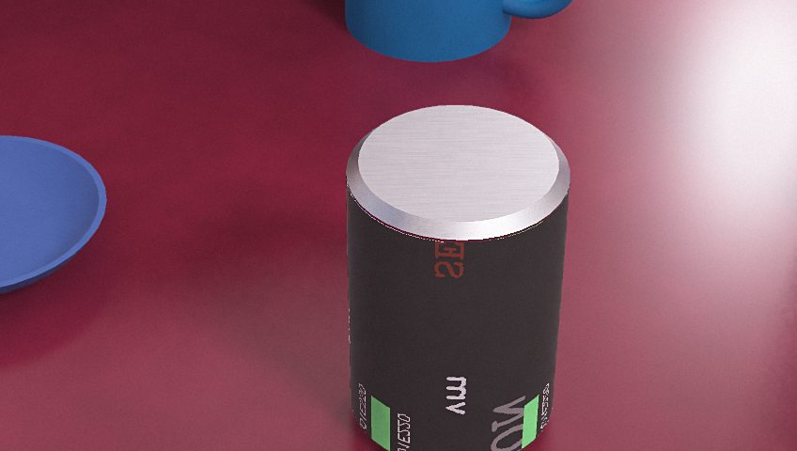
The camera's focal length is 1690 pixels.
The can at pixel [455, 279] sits fifty-four centimetres from the camera.
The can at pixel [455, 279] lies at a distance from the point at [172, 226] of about twenty centimetres.
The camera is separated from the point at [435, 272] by fifty-four centimetres.
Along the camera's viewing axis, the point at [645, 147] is seventy-five centimetres out.
